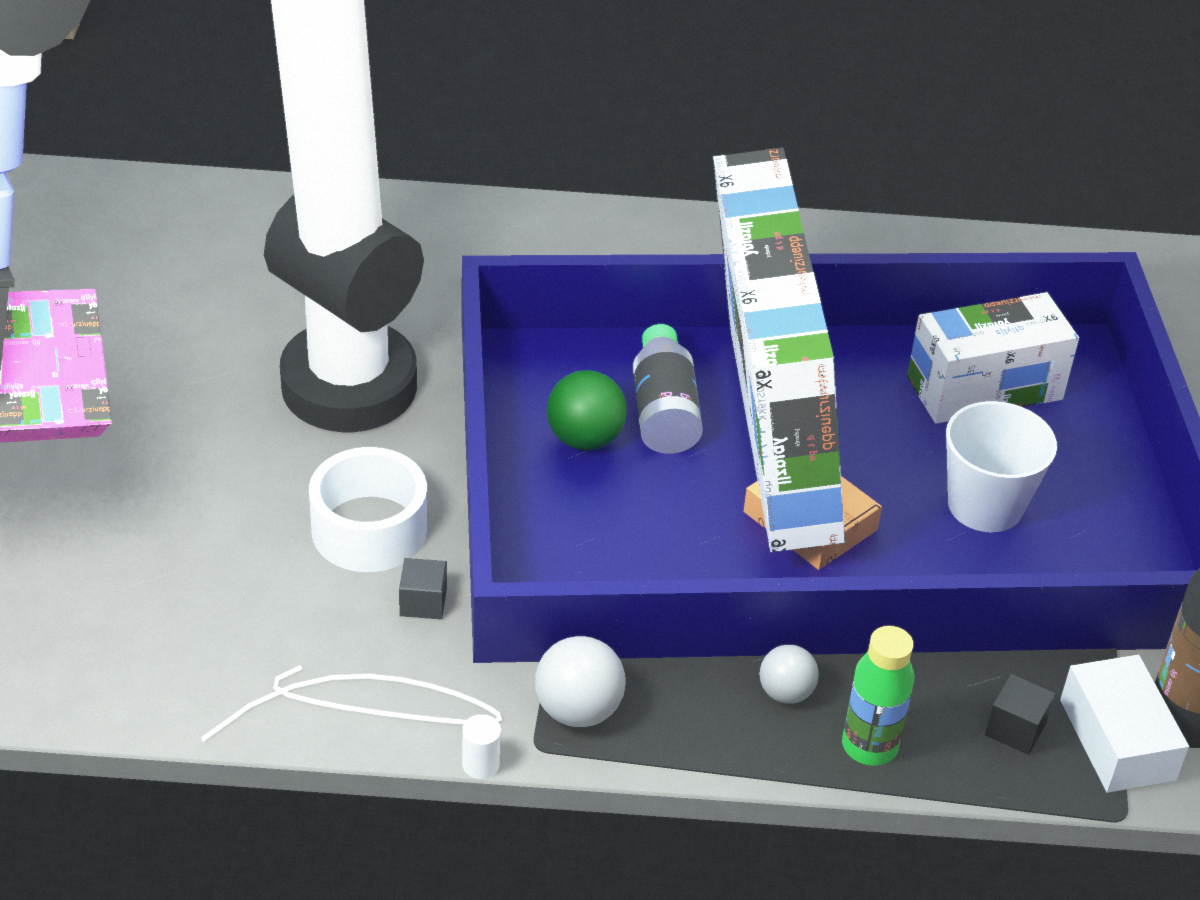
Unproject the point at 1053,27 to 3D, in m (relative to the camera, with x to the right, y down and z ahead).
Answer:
(0.733, -0.682, 3.545)

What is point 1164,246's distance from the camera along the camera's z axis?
2087mm

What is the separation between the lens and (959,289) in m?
1.955

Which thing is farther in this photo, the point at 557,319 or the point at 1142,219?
the point at 1142,219

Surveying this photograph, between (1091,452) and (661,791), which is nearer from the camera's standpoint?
(661,791)

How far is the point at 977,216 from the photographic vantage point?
3.174 m

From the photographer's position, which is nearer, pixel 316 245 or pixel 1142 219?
pixel 316 245

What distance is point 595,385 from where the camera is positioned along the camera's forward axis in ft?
5.919

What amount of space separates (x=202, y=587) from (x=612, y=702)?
349 millimetres

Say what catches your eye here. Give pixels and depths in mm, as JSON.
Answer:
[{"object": "cup", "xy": [997, 451], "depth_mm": 1820}, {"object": "ball", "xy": [586, 410], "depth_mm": 1796}]

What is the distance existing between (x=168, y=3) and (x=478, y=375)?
1.888 meters

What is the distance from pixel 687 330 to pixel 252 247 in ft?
1.346

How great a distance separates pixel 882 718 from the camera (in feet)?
5.184

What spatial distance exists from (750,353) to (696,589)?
7.10 inches

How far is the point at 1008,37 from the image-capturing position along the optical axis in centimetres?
351.8

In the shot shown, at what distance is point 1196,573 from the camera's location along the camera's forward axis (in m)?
1.576

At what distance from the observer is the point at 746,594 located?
164.0cm

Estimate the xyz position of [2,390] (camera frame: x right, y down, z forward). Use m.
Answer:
(-0.411, -0.041, 1.509)
